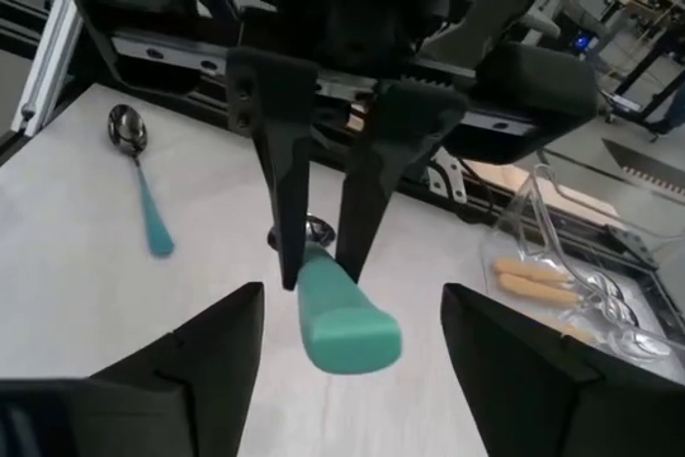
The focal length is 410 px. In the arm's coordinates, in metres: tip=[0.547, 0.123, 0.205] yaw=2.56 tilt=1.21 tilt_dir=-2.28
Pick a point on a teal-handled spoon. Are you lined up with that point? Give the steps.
Teal-handled spoon: pixel (126, 125)
Going straight down, the gripper lands at: (352, 301)
Gap right in the image ≈ -0.148 m
Gap up in the image ≈ 0.292 m
Image right, in the arm's axes = (cos(yaw), sin(yaw)) = (cos(2.56), sin(2.56)) = (-0.836, 0.549)
Image up, in the arm's axes = (-sin(yaw), cos(yaw)) = (-0.549, -0.836)
Move = gap right · image right + gap up · image up = -0.148 · (-0.836, 0.549) + 0.292 · (-0.549, -0.836) = (-0.037, -0.325) m
Goal = tip + move = (0.547, 0.123) + (-0.037, -0.325) = (0.510, -0.202) m
Distance to move = √((-0.037)² + (-0.325)²) = 0.327 m
Lined up (within 0.02 m)? 0.327 ≥ 0.02, so no
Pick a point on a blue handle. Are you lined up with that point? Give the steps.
Blue handle: pixel (160, 241)
Going straight down, the gripper lands at: (352, 301)
Gap right in the image ≈ -0.082 m
Gap up in the image ≈ 0.174 m
Image right, in the arm's axes = (cos(yaw), sin(yaw)) = (cos(2.56), sin(2.56)) = (-0.836, 0.549)
Image up, in the arm's axes = (-sin(yaw), cos(yaw)) = (-0.549, -0.836)
Move = gap right · image right + gap up · image up = -0.082 · (-0.836, 0.549) + 0.174 · (-0.549, -0.836) = (-0.027, -0.190) m
Goal = tip + move = (0.547, 0.123) + (-0.027, -0.190) = (0.520, -0.067) m
Distance to move = √((-0.027)² + (-0.190)²) = 0.192 m
Lined up (within 0.02 m)? 0.192 ≥ 0.02, so no
